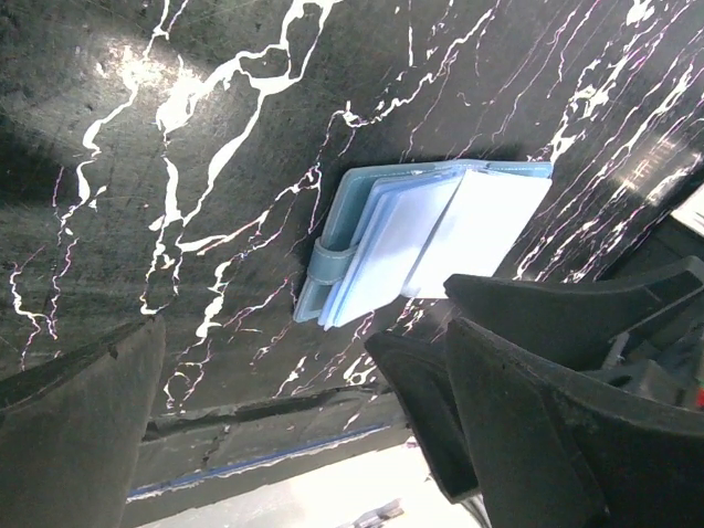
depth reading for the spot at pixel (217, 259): 8.4 inches
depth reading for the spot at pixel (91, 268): 7.0 inches
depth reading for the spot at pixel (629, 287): 9.2 inches
